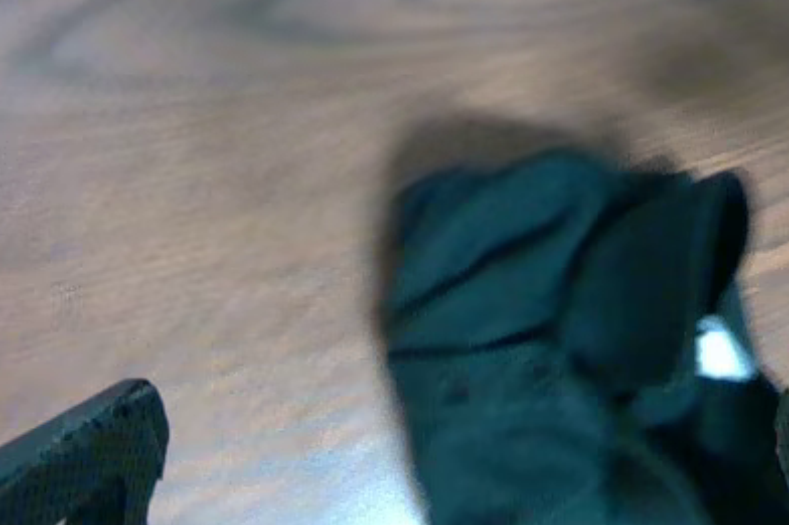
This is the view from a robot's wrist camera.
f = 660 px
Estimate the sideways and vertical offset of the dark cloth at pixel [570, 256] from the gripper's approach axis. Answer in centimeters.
4.6 cm to the right, 9.7 cm down
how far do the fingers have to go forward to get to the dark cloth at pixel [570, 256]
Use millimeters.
193 mm
